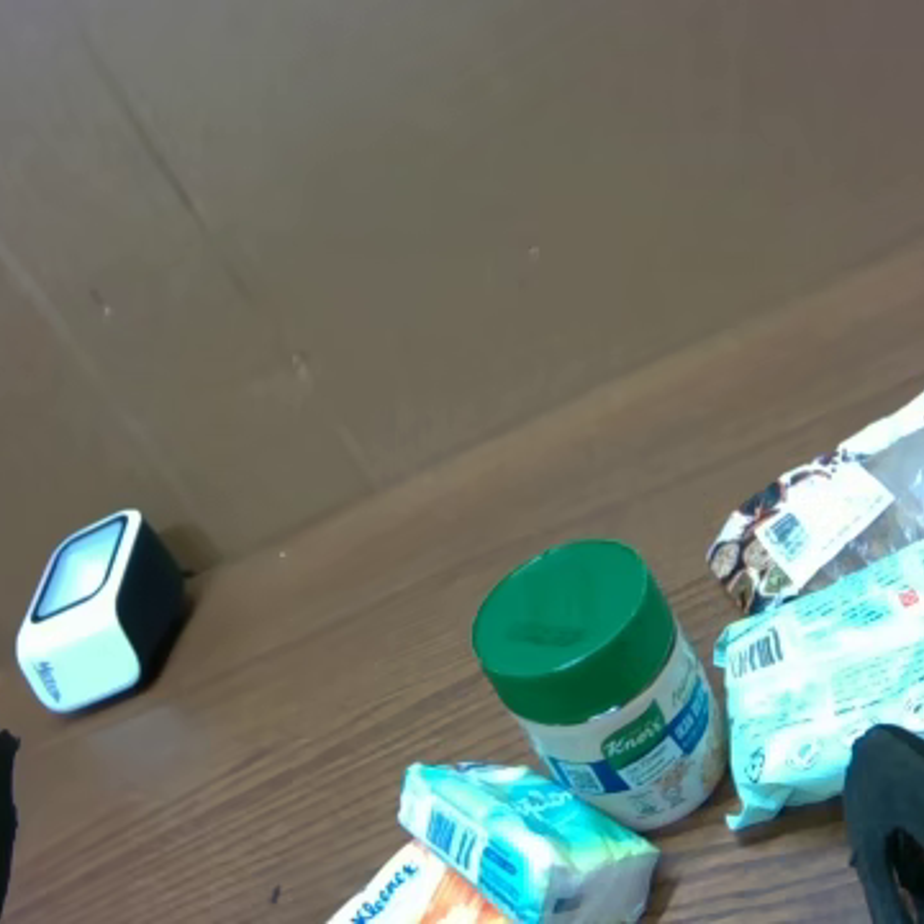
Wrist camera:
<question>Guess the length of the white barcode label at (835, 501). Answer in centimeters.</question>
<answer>It measures roughly 5 cm.</answer>
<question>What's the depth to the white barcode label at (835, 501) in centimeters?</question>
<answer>I'd say 33 cm.</answer>
